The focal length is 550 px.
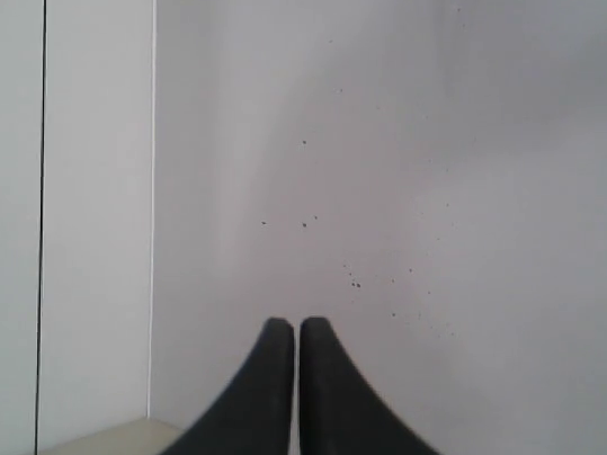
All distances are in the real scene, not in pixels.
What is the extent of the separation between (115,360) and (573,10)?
0.989 meters

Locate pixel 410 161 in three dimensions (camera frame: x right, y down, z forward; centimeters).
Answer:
(15.3, -9.4, 78.9)

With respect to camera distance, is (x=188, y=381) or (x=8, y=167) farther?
(x=188, y=381)

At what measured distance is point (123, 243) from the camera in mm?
1118

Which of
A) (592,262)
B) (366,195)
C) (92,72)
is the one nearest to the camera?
(592,262)

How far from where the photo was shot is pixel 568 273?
658 millimetres

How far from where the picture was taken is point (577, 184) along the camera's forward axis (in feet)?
2.131

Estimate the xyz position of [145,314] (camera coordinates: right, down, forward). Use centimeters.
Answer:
(-33.0, 18.2, 117.3)

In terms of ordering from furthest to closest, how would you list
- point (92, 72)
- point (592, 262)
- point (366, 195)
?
point (92, 72)
point (366, 195)
point (592, 262)

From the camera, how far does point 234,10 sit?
1003 millimetres

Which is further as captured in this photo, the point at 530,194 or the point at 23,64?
the point at 23,64

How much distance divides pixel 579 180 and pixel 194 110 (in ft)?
2.326

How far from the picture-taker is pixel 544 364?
2.224ft

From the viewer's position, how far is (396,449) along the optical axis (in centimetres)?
7.1

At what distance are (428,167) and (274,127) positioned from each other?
0.992ft

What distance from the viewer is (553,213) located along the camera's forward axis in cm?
66.7

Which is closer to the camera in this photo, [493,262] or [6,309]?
[493,262]

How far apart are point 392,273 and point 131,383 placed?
0.648m

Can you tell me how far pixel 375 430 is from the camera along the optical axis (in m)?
0.076

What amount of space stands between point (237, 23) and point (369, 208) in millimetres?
441

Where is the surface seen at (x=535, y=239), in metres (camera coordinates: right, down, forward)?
(0.283, 0.014, 0.681)

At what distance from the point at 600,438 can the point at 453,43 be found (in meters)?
0.515

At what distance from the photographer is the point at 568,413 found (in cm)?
66.2
